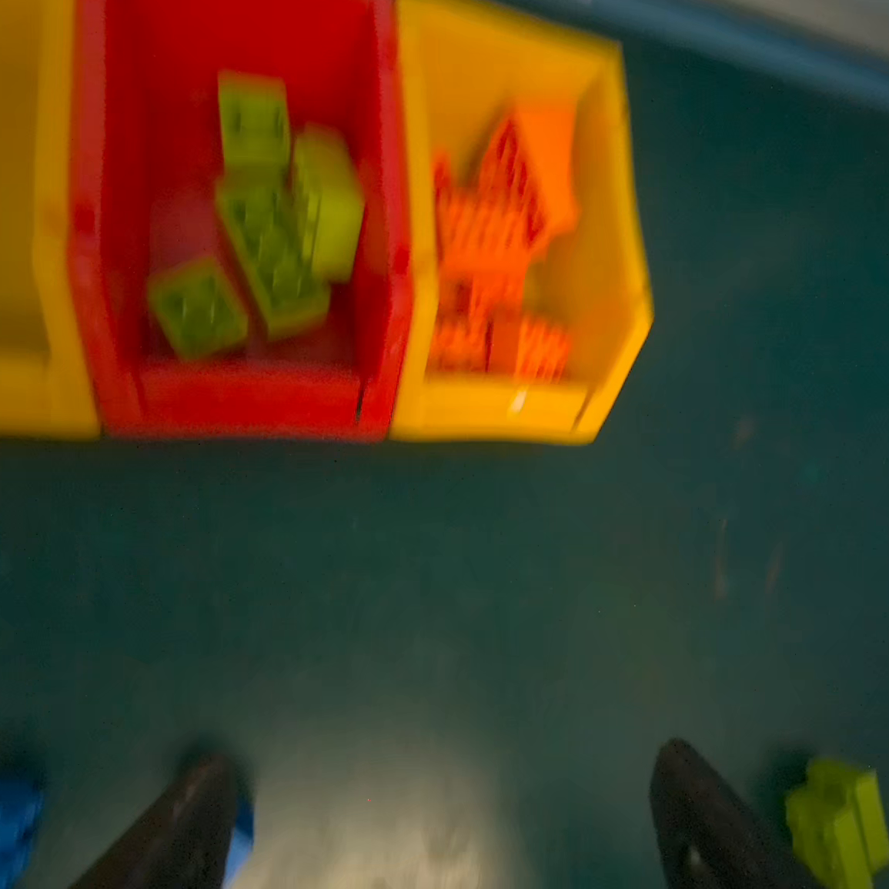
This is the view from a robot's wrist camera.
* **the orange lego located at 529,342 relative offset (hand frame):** right: 5.3 cm, up: 1.9 cm, forward: 20.7 cm
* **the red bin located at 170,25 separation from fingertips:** 29.5 cm
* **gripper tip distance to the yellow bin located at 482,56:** 29.2 cm
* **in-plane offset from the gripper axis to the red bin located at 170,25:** left: 11.5 cm, up: 14.8 cm
